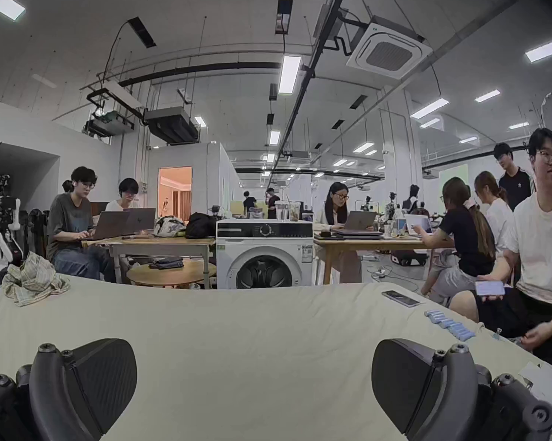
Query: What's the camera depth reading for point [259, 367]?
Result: 0.36m
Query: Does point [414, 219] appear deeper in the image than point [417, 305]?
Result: Yes
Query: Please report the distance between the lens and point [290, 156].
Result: 8.05m
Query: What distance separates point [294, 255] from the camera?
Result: 1.24m
